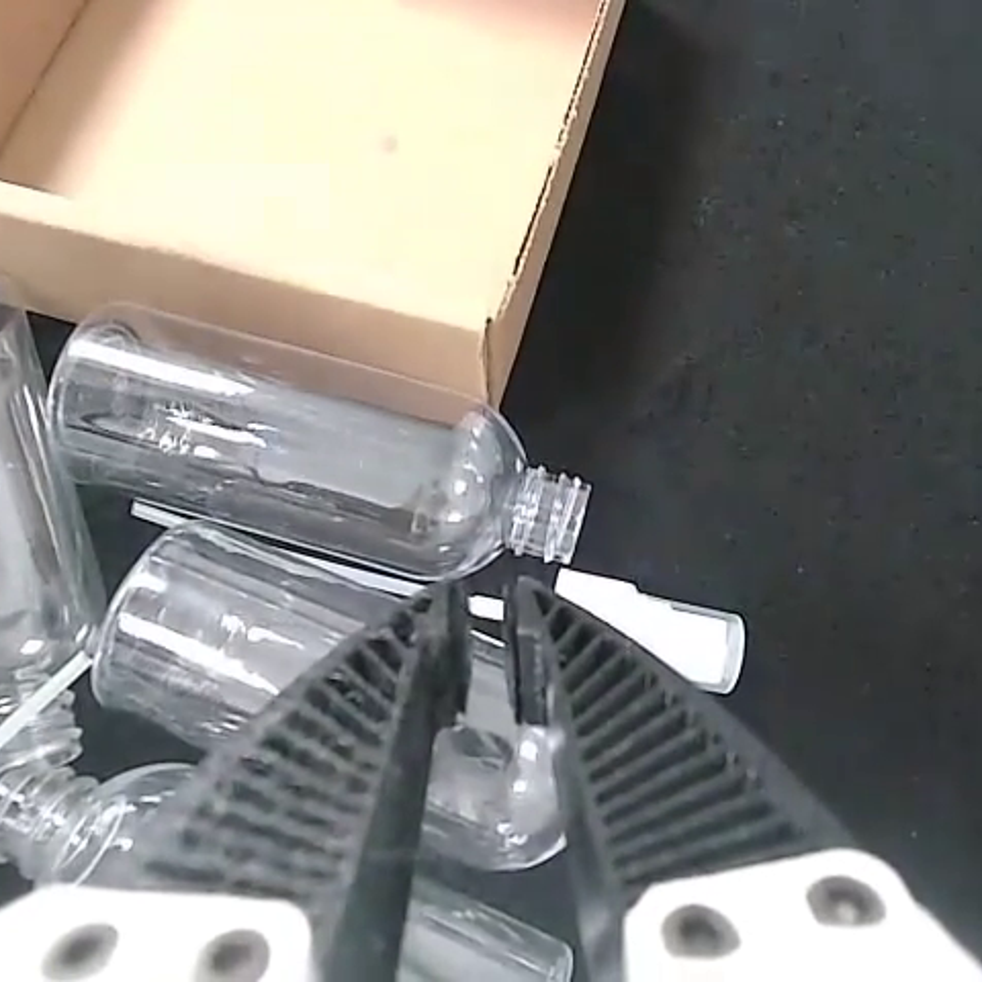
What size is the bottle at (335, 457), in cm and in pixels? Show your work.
Actual size ≈ 10.7 cm
Edge pixels: (53, 375), (579, 529)
Size in the image = √((579 − 53)² + (529 − 375)²) = 548 px
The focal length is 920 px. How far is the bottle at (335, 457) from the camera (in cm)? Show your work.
Depth = focal length × actual size ÷ size in the image = 920 × 10.7 ÷ 548 = 18.0 cm
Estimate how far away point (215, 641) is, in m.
0.172
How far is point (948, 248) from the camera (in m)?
0.250
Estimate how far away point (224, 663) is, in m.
0.171
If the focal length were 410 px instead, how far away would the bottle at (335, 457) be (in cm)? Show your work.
Depth = focal length × actual size ÷ size in the image = 410 × 10.7 ÷ 548 = 8.0 cm
